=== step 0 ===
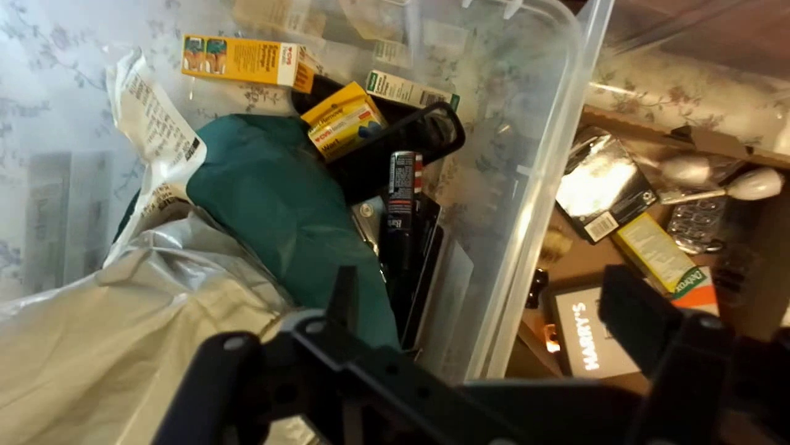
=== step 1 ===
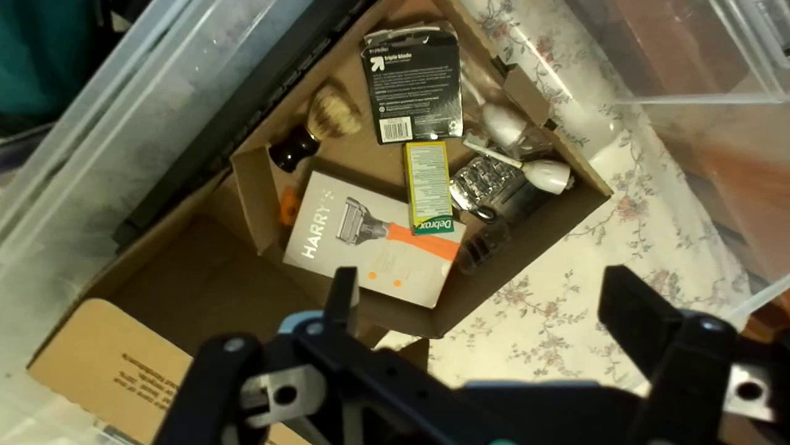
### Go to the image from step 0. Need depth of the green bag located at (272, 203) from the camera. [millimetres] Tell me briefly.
The depth of the green bag located at (272, 203) is 310 mm.

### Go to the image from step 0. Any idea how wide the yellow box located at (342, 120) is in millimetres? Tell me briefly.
Side to side, the width of the yellow box located at (342, 120) is about 60 mm.

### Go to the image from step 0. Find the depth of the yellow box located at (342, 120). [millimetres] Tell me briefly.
From the lens, the yellow box located at (342, 120) is about 513 mm away.

